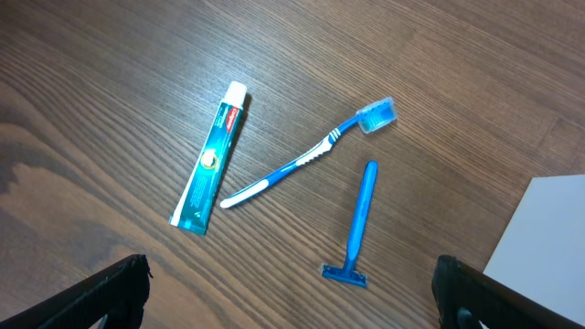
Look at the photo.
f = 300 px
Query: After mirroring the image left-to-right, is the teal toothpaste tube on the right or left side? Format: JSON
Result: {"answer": "right"}
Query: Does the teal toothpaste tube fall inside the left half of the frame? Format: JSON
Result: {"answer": "yes"}
